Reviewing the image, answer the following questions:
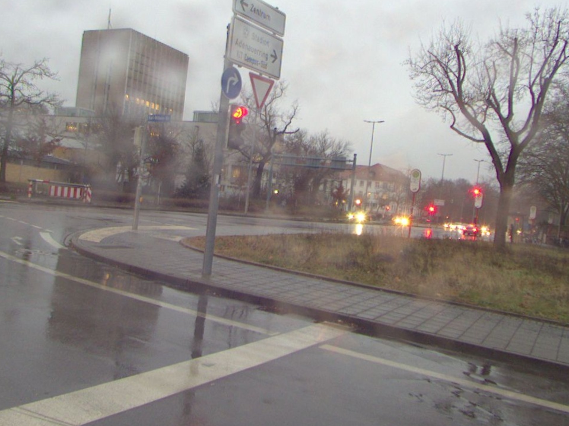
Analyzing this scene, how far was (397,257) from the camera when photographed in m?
15.3

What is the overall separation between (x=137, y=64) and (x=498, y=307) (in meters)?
7.82

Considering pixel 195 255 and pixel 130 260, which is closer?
pixel 130 260

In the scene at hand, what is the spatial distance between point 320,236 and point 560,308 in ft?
36.9

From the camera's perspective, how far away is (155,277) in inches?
419

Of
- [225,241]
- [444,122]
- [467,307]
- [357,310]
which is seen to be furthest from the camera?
[444,122]

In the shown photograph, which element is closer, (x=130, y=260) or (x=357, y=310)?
(x=357, y=310)

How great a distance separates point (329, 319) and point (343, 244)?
1017 cm

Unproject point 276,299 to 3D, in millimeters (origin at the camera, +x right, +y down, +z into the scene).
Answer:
(-138, 1335, 9412)

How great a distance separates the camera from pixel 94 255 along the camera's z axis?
1219 cm

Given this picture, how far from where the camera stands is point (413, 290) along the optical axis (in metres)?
11.7

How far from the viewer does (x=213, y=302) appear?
354 inches

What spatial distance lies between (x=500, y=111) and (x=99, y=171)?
201 ft

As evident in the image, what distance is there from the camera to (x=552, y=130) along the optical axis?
55583 millimetres

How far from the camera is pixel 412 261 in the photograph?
15.0 metres

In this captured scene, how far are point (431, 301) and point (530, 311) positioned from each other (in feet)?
5.44

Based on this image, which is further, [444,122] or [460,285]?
[444,122]

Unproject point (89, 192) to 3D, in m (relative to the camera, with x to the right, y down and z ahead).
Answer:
(-10.64, -1.10, 31.13)

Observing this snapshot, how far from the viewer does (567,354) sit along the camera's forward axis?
818 cm

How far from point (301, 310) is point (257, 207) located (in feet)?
205

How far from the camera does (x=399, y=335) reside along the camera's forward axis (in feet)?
27.7

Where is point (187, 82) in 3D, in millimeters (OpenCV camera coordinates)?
(-1847, -2393, 10963)

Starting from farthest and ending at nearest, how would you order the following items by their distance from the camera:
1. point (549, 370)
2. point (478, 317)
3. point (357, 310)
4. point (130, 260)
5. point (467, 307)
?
point (130, 260) > point (467, 307) > point (478, 317) > point (357, 310) > point (549, 370)
